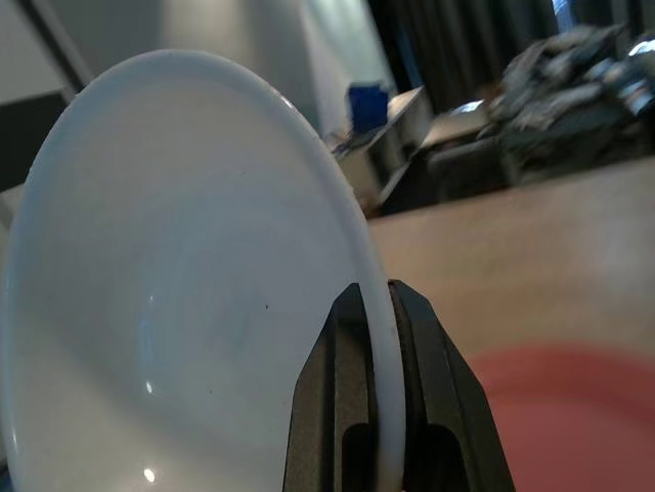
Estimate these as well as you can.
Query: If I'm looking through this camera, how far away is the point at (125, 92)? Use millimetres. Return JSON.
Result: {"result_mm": 110}
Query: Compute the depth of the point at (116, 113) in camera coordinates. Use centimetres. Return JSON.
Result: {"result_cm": 11.7}
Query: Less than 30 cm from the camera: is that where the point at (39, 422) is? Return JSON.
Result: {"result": true}
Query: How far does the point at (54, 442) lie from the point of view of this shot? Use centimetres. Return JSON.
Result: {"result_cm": 13.2}
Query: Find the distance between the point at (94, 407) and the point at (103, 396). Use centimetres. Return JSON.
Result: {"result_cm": 0.4}
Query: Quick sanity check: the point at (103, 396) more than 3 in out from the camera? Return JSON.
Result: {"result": true}
